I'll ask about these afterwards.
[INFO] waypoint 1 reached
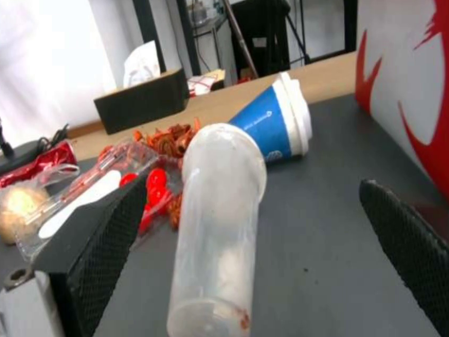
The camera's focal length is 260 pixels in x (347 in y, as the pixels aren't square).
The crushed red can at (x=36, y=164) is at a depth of 52.3 centimeters.
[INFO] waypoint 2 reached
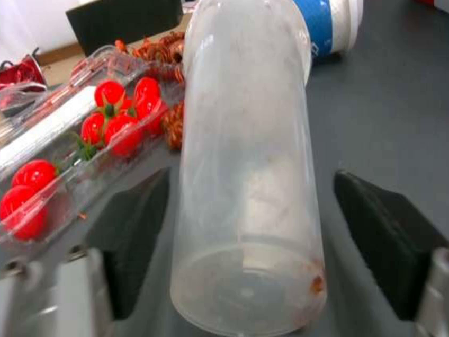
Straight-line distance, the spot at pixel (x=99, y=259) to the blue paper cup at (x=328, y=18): 23.4 centimeters.
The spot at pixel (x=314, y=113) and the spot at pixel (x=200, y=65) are 11.4 centimeters apart.
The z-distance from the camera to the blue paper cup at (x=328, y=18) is 23.0 centimeters.
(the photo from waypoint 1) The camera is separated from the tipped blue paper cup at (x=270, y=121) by 32.7 centimeters.
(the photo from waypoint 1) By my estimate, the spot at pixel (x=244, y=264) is 19.0 centimeters from the camera.
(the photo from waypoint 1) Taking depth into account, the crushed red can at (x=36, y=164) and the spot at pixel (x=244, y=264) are 51.6 centimeters apart.
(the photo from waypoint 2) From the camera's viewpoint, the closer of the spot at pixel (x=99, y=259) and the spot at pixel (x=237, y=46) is the spot at pixel (x=99, y=259).
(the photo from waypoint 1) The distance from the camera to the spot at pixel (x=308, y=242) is 25.0 centimeters.
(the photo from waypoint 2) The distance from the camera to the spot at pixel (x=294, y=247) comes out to 8.8 centimeters.
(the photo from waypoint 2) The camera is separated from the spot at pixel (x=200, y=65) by 14.8 centimeters.
